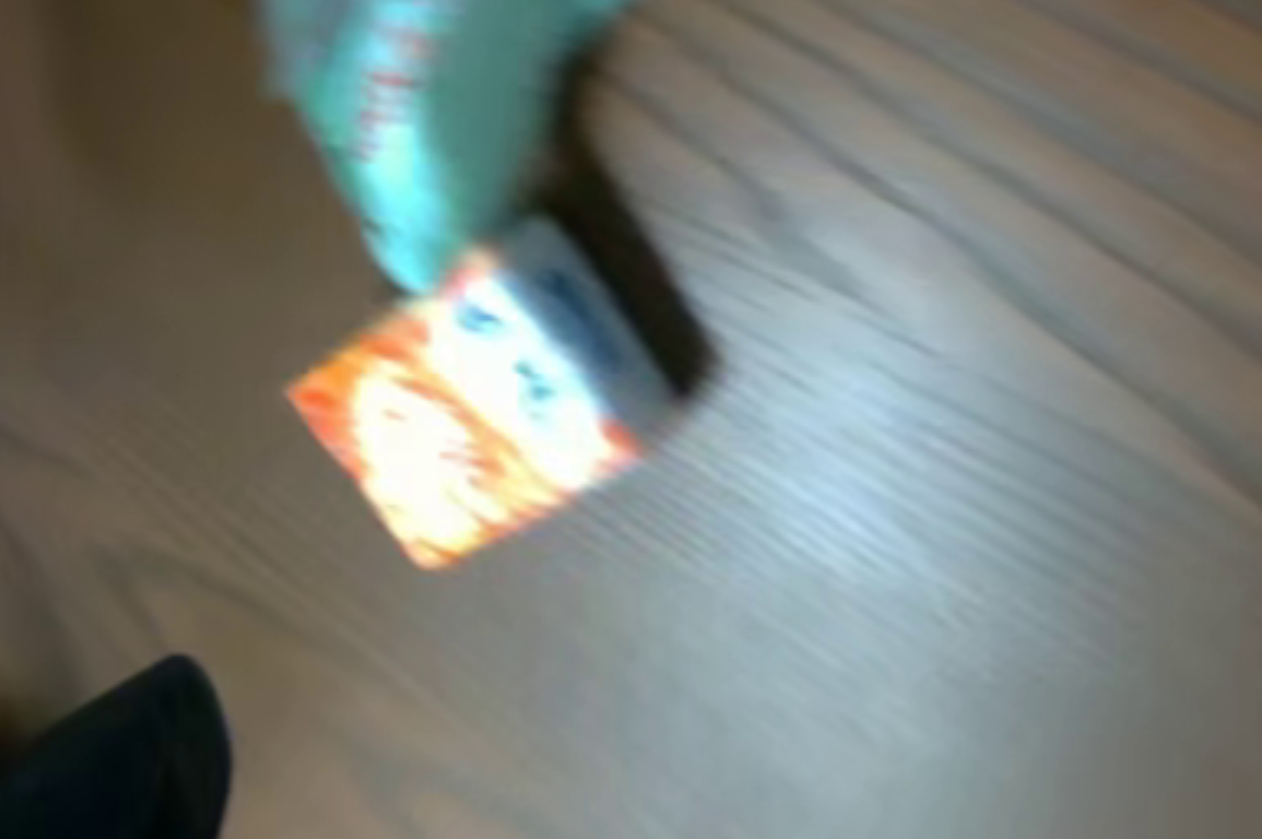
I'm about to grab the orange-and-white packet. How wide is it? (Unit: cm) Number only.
5.1

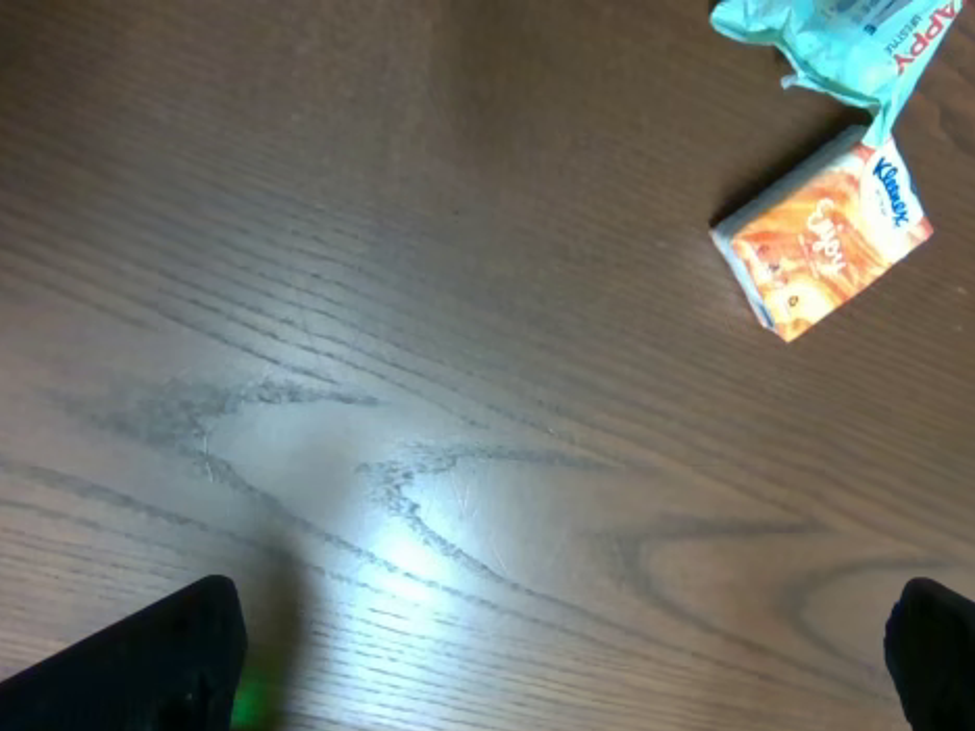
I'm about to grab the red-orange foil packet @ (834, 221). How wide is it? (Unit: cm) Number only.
5.3

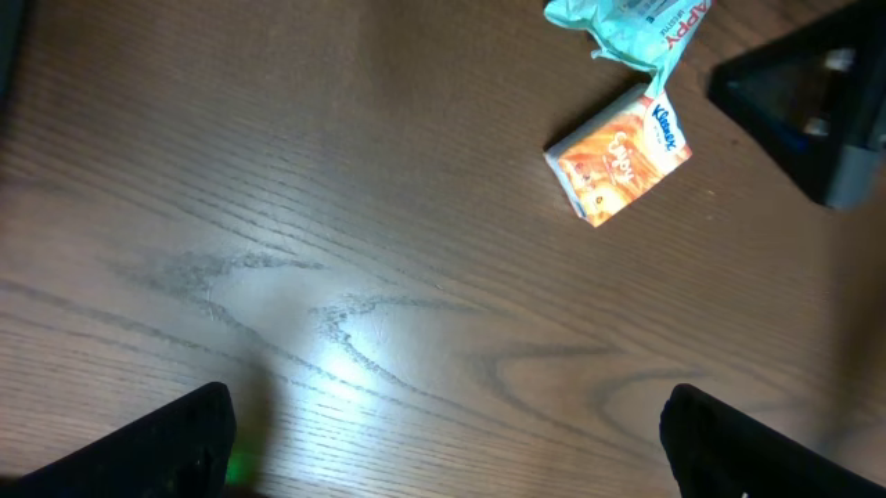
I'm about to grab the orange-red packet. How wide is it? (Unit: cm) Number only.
5.3

